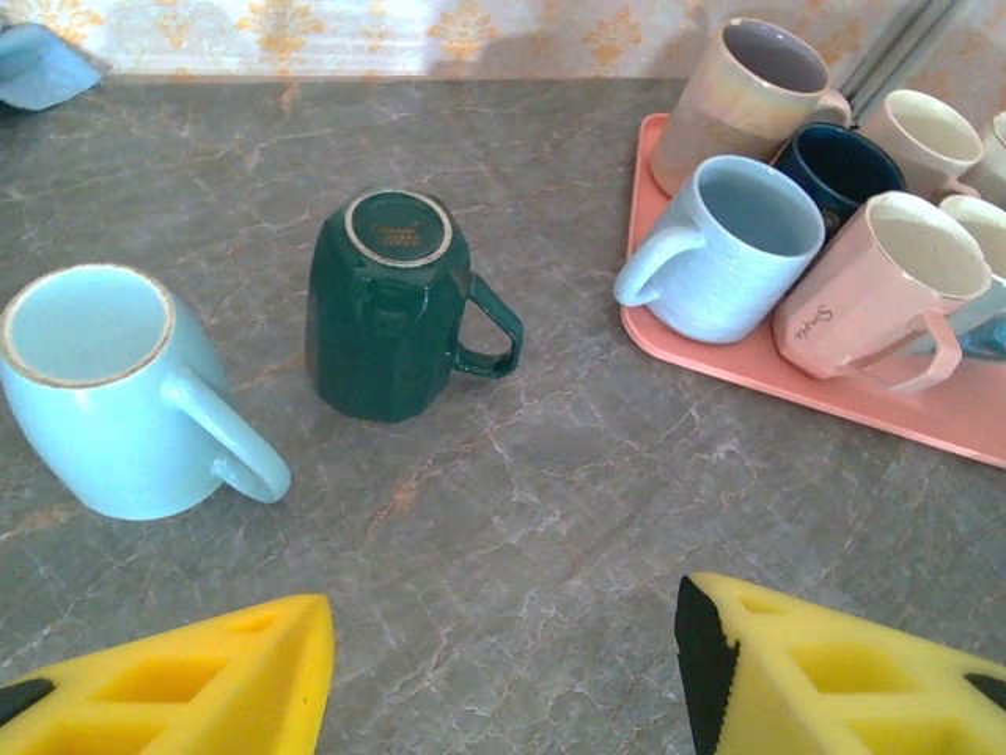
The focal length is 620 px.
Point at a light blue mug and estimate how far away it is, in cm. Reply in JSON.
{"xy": [98, 394], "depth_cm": 21.4}
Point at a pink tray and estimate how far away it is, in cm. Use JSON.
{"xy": [819, 378], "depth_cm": 43.5}
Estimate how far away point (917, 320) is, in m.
0.357
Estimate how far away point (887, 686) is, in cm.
6.6
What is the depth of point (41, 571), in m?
0.271
